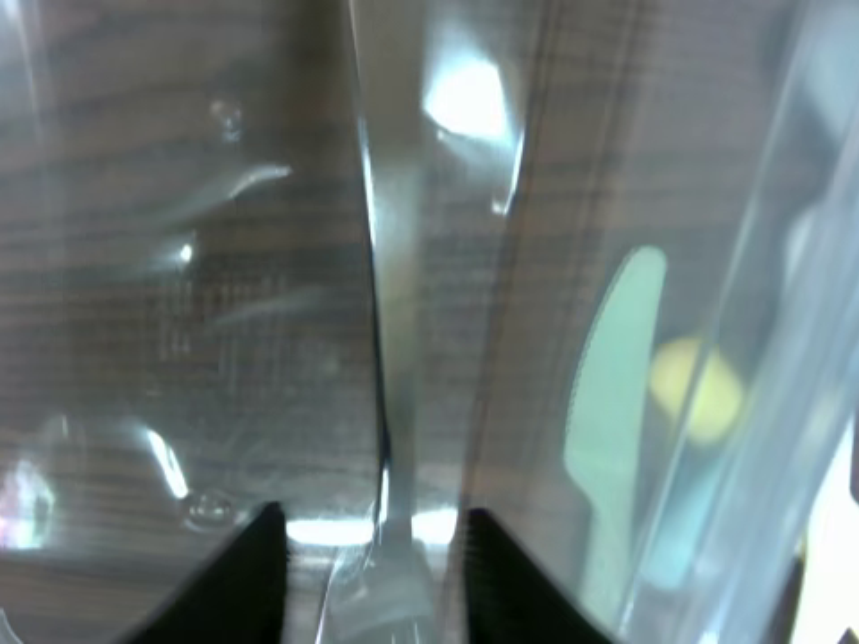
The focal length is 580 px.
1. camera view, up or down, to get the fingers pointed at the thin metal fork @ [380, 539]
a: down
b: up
a
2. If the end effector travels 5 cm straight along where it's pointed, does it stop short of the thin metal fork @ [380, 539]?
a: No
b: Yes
b
